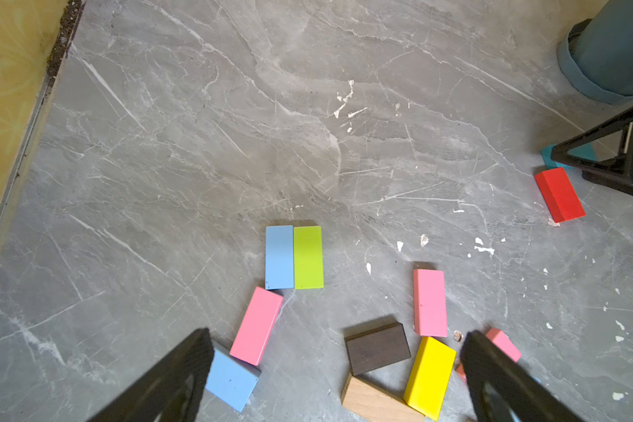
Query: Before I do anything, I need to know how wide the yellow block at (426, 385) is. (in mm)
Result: 35 mm
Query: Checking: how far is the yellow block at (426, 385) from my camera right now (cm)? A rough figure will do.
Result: 24 cm
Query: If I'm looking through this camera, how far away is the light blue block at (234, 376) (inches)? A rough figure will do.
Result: 9 in
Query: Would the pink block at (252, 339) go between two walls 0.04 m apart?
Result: Yes
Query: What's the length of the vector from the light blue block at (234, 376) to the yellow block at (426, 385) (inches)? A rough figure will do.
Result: 7 in
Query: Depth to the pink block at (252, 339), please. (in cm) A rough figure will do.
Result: 24 cm
